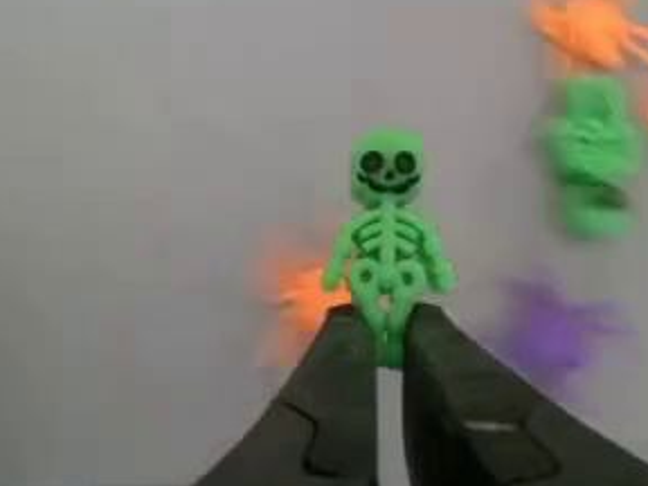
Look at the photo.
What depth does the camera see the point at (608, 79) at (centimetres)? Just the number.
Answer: 15.9
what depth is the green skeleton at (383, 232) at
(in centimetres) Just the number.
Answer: 11.6
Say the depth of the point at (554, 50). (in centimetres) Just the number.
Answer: 16.3
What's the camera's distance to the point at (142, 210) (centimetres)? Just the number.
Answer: 14.9
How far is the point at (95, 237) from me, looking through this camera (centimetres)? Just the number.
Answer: 14.7
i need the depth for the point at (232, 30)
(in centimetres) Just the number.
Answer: 15.7
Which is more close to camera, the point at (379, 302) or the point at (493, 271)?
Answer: point at (379, 302)
